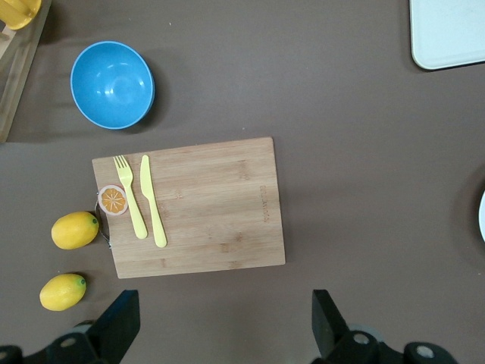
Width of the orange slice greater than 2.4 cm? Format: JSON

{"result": true}

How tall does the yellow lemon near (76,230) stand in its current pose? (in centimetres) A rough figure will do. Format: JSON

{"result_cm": 6}

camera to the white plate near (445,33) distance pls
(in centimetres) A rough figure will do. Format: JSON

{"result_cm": 47}

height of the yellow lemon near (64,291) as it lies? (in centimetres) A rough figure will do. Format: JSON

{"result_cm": 6}

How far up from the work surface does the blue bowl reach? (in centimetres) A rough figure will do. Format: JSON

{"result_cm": 5}

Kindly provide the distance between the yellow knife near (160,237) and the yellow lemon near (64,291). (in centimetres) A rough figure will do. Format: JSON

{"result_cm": 21}

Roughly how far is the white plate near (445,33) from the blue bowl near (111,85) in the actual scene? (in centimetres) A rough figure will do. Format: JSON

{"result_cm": 56}

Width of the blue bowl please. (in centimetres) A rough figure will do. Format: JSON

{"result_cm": 13}

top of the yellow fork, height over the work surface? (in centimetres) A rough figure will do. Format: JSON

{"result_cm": 2}

